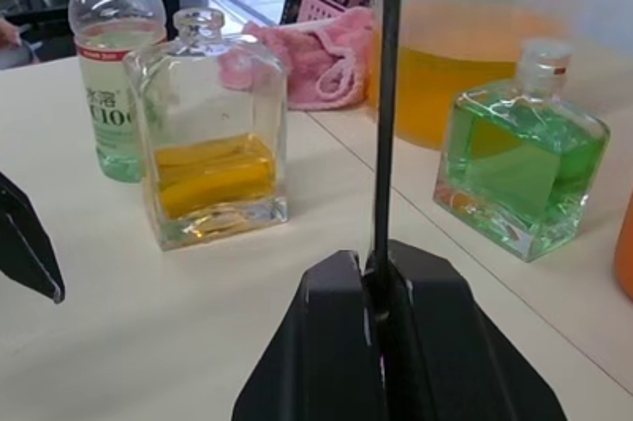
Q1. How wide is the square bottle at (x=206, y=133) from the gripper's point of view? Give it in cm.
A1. 8.9

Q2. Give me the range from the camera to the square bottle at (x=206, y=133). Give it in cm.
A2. 38.3

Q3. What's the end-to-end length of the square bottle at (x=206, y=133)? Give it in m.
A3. 0.144

